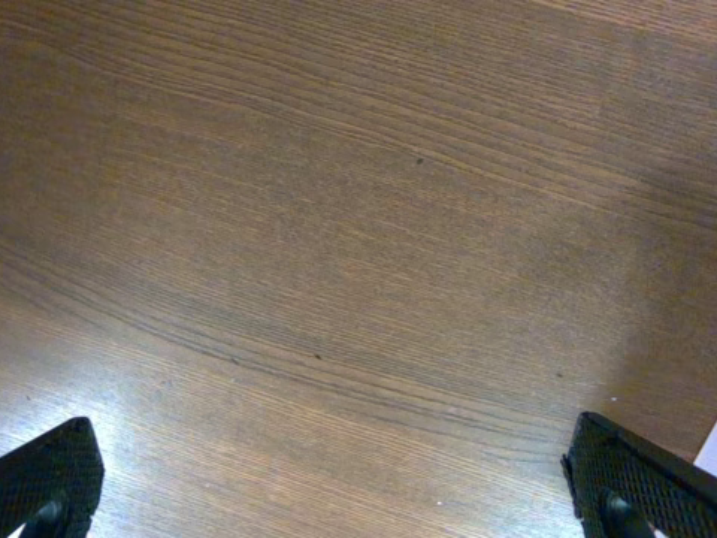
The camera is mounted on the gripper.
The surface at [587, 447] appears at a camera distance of 0.090 meters.
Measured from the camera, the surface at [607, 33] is 0.289 meters away.
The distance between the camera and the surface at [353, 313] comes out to 0.317 meters.
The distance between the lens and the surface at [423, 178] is 0.305 meters.
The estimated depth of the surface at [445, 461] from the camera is 0.323 meters.
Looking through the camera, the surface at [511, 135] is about 0.299 meters away.
